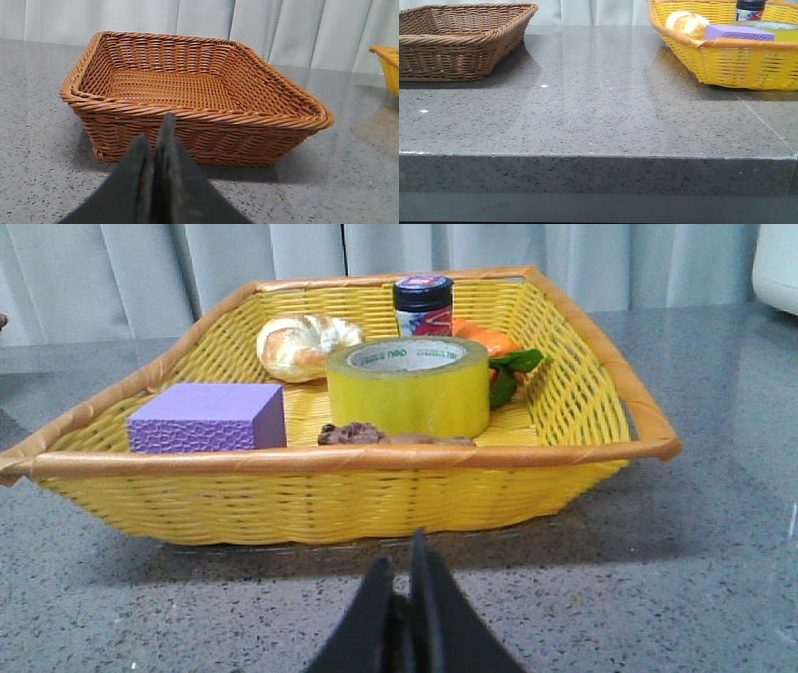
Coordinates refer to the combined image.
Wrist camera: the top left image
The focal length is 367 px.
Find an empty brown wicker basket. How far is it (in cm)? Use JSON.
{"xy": [197, 135], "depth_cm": 31.4}
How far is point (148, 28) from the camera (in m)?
0.780
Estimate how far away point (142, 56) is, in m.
0.609
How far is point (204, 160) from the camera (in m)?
0.343
